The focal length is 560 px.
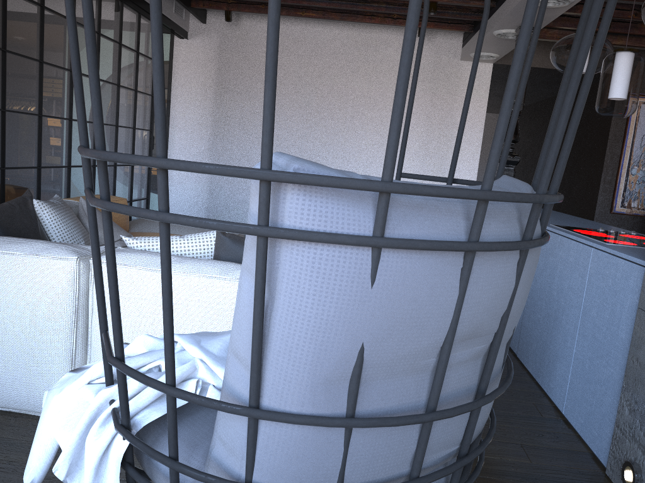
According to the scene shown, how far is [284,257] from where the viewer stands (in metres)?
0.59

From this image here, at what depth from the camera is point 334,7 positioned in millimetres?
5687

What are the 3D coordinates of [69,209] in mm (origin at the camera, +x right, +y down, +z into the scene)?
(-1462, -205, 3230)

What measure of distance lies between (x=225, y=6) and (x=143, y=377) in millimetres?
6311

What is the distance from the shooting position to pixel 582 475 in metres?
2.14

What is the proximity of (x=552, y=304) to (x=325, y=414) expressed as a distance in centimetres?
261

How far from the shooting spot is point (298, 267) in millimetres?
586

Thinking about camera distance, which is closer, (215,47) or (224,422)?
(224,422)

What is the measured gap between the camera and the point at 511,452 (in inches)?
89.0

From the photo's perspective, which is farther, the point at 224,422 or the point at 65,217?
the point at 65,217

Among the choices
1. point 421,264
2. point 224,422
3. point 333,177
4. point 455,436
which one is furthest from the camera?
point 455,436

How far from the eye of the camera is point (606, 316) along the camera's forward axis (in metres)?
2.32

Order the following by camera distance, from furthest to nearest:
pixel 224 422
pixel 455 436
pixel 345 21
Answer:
pixel 345 21, pixel 455 436, pixel 224 422

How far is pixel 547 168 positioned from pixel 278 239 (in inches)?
13.5

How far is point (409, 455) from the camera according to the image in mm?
700

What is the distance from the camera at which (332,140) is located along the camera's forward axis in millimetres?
7044

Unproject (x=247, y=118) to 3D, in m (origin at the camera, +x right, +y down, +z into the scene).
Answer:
(-0.95, -1.61, 7.07)

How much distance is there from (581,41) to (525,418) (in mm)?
2296

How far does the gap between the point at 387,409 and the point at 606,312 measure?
1993 millimetres

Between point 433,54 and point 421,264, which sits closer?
point 421,264

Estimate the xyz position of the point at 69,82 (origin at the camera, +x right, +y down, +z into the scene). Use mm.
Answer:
(-1982, -1280, 4378)

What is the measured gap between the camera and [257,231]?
1.85ft

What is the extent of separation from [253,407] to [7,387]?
1.90 metres
